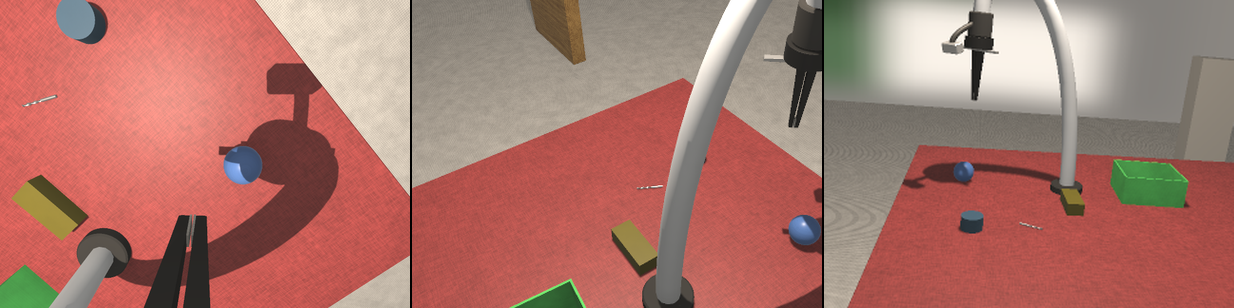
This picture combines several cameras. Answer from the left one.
- Is the block at x=49, y=207 nearer to the camera than the ball at x=242, y=165, or the other way round?
- the ball
- What's the depth to the point at x=340, y=154 in centimeters? Round it.
- 37 centimeters
- Order the point at x=126, y=289 and the point at x=156, y=7 by distance to the camera: which is closest?
- the point at x=156, y=7
- How far back from the lens is the cap at x=81, y=21 in centimeters? Round it.
- 30 centimeters
- At what distance from the camera does the point at x=267, y=192 appear in centimeters? Round it.
- 39 centimeters
